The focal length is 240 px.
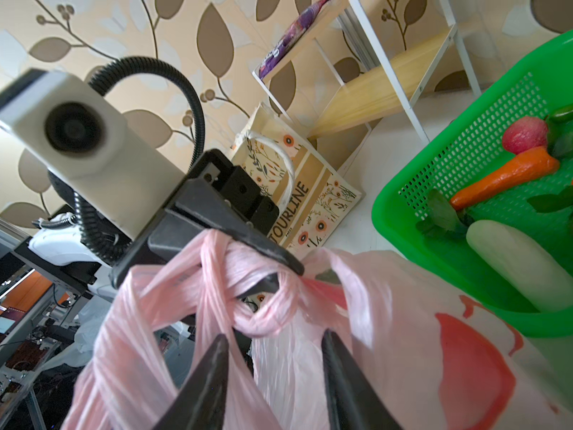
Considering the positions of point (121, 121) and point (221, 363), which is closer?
point (221, 363)

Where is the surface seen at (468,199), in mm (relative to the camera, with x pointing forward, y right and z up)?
(381, 277, 23)

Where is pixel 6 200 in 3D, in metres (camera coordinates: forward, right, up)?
(0.575, -0.706, 0.034)

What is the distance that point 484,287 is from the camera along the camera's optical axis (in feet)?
1.042

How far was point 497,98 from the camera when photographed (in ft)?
1.224

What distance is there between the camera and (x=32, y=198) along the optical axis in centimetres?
59.0

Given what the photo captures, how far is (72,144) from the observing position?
0.098 meters

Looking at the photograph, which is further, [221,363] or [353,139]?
[353,139]

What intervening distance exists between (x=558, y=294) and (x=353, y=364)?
0.934 ft

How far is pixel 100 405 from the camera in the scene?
81mm

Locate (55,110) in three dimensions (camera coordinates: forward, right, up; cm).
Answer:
(8.9, -9.1, 3.9)

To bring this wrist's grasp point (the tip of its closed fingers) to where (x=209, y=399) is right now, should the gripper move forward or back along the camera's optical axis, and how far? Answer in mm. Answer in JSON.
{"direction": "back", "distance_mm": 28}

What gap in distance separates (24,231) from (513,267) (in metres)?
0.990

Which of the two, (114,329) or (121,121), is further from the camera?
(121,121)

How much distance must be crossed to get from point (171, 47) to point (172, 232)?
0.660 m

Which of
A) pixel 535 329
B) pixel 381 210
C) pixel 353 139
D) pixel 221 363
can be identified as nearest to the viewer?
pixel 221 363

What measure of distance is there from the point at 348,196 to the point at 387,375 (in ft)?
1.732

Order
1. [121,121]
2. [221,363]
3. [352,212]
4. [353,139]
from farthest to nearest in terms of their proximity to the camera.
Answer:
[353,139] → [352,212] → [121,121] → [221,363]

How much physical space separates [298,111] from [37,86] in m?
0.707

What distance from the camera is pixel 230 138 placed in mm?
698

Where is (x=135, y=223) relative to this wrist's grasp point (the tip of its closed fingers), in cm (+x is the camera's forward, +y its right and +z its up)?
(4.6, -8.6, 4.4)

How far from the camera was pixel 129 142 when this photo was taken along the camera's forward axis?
123 mm

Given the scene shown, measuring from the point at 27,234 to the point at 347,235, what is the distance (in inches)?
32.45

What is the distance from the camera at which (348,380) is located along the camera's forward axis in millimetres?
70

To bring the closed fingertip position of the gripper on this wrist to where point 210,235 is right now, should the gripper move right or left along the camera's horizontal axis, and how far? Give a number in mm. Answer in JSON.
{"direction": "left", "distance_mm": 29}

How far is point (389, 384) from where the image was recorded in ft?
0.291

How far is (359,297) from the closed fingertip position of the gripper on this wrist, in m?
0.038
